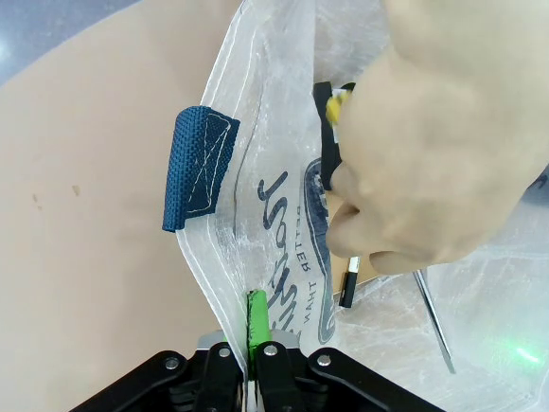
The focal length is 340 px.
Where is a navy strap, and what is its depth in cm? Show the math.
Pixel: (196, 166)
Opposite edges: (181, 229), (210, 109)
Apparent size = √((210 - 181)² + (229 - 109)²) = 123 px
Actual size ≈ 3.9 cm
Depth = focal length × actual size / apparent size = 340 × 3.9 / 123 = 10.8 cm
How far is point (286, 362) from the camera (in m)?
0.102
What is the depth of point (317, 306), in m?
0.224
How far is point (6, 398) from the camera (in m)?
0.357
